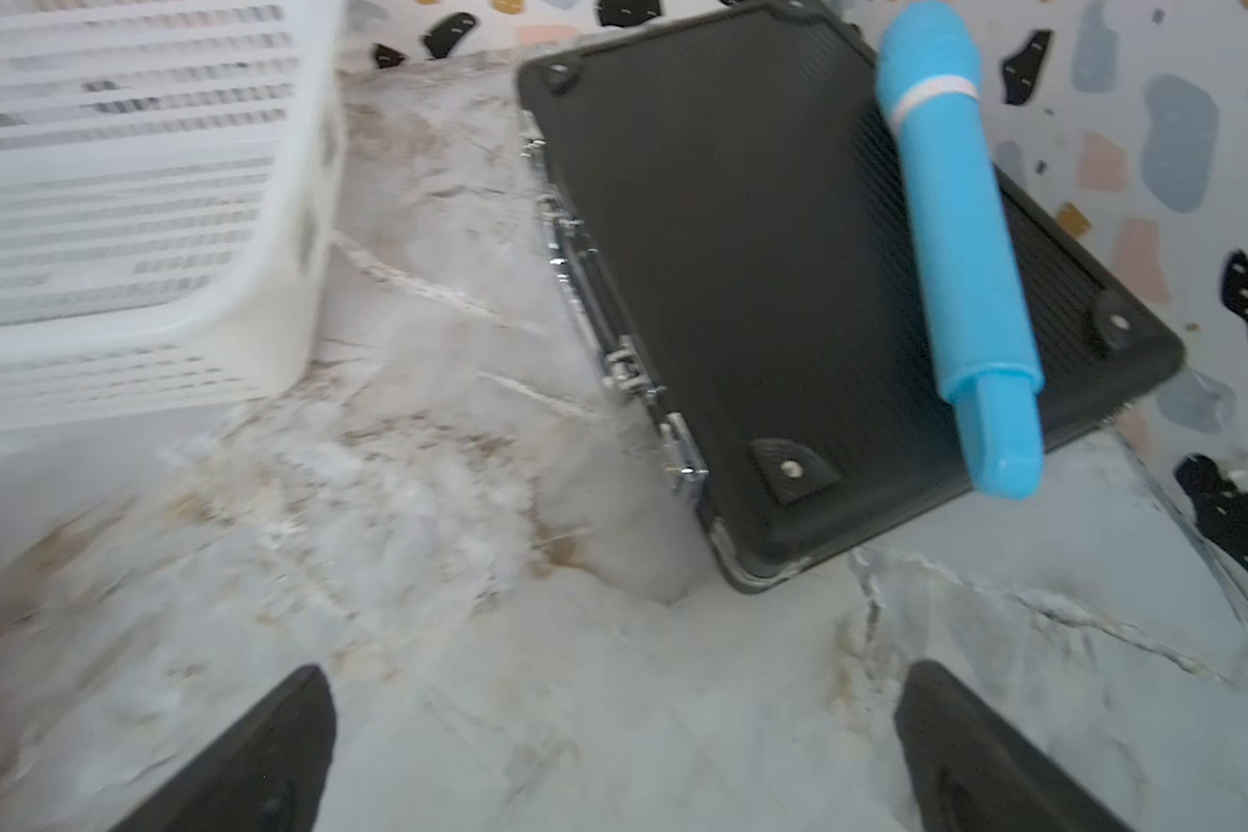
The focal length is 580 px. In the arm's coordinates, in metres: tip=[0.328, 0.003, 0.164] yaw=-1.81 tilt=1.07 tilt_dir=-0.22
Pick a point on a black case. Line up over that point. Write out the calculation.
Black case: at (771, 252)
Spot straight below the gripper: (635, 751)
Offset right in the image ≈ 0.062 m
Offset up in the image ≈ 0.175 m
Image right, in the arm's axes = (cos(yaw), sin(yaw)) = (cos(-1.81), sin(-1.81)) = (-0.237, -0.972)
Image up, in the arm's axes = (-sin(yaw), cos(yaw)) = (0.972, -0.237)
Move = offset right × image right + offset up × image up = 0.062 × (-0.237, -0.972) + 0.175 × (0.972, -0.237) = (0.155, -0.102) m
Goal = tip + move = (0.328, 0.003) + (0.155, -0.102) = (0.483, -0.099) m
Length of the move = √(0.155² + (-0.102)²) = 0.186 m
Lined up already (within 0.02 m)? 0.186 ≥ 0.02, so no
